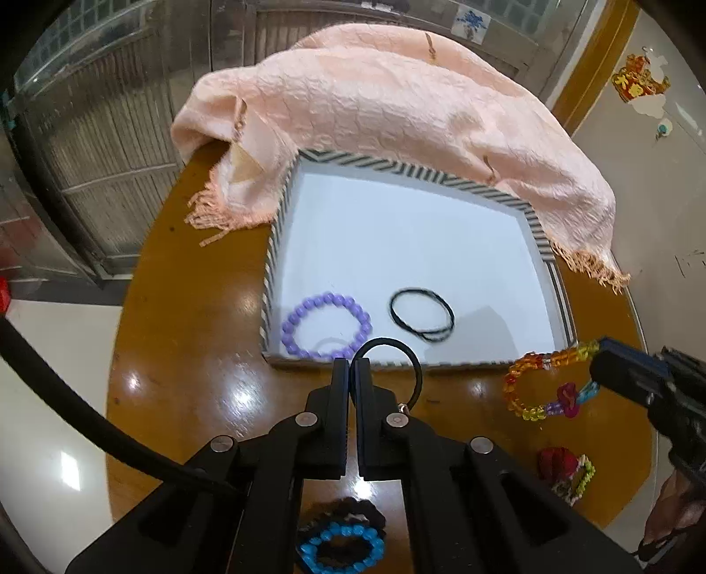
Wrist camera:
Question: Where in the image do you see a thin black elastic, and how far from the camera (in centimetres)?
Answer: column 413, row 290, 25 cm

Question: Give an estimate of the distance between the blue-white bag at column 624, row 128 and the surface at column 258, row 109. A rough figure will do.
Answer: blue-white bag not visible

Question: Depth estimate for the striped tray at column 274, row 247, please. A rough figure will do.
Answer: about 21 cm

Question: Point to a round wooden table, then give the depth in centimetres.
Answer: column 185, row 353, 19 cm

